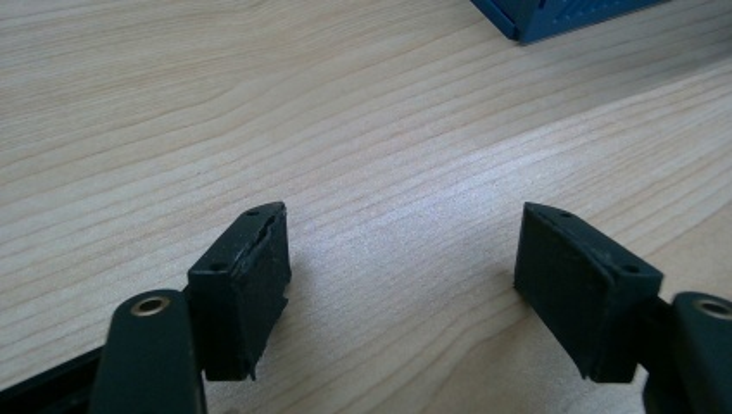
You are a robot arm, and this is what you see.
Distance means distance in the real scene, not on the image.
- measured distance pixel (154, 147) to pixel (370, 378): 105 millimetres
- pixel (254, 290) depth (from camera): 70 millimetres
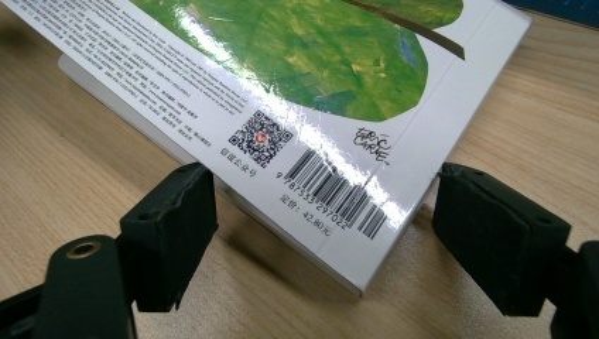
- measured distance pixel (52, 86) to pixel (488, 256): 204 millimetres
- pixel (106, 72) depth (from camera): 110 millimetres
